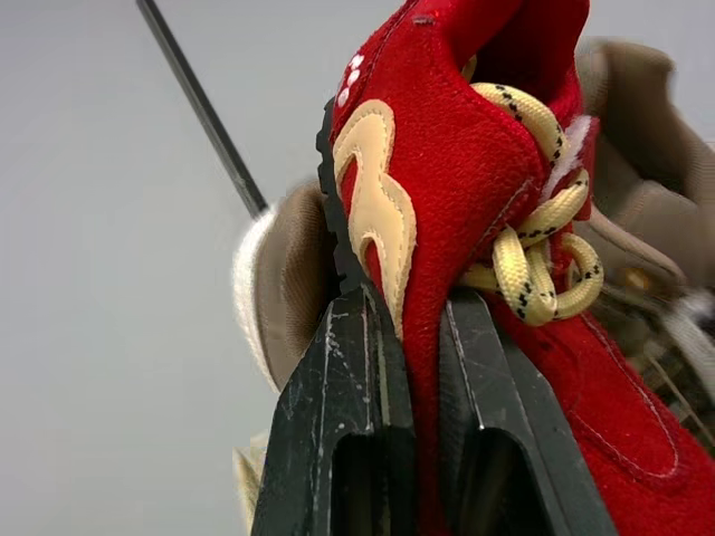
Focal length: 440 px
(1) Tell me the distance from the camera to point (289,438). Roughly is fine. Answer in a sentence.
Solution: I'd say 60 millimetres.
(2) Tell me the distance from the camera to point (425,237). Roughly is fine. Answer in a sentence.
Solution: I'd say 73 millimetres.
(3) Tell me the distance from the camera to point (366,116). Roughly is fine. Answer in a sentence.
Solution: I'd say 90 millimetres.
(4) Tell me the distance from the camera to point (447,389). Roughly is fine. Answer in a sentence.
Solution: I'd say 67 millimetres.
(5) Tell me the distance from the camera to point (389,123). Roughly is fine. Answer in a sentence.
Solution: I'd say 82 millimetres.
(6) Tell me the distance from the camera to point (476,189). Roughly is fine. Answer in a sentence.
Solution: I'd say 70 millimetres.
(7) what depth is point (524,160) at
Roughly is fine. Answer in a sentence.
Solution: I'd say 70 millimetres.
